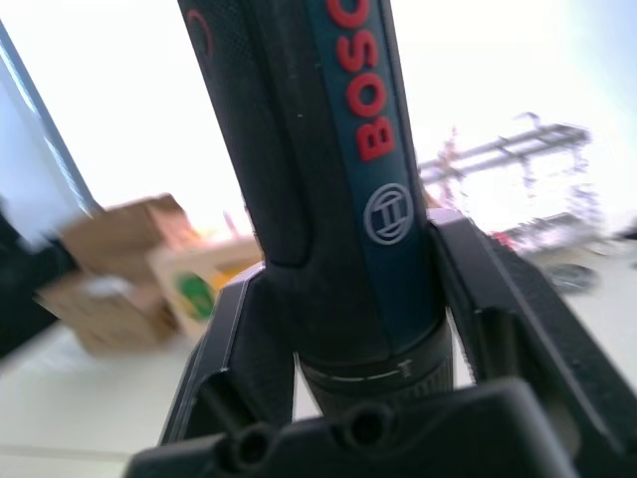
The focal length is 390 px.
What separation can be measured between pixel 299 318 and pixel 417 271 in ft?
0.082

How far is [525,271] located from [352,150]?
0.115 feet

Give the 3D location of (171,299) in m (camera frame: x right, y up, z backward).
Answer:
(-0.179, -0.074, -0.466)

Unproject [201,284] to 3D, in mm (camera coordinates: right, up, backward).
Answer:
(-138, -54, -450)

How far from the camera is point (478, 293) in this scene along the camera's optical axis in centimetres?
6.0

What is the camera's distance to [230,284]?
83 mm

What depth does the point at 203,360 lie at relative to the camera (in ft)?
0.215

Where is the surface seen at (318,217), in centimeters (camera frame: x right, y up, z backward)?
(0.0, 0.3, -6.5)

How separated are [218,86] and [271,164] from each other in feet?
0.052

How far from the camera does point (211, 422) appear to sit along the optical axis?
6.1 centimetres

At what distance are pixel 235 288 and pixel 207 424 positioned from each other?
0.090 ft

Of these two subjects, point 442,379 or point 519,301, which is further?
point 442,379

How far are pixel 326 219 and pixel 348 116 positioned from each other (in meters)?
0.017

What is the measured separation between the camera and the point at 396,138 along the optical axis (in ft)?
0.217

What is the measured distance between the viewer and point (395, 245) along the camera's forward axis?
7.0cm

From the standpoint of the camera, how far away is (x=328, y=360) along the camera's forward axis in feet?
0.260

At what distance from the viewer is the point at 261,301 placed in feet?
0.257

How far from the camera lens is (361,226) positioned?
66 millimetres
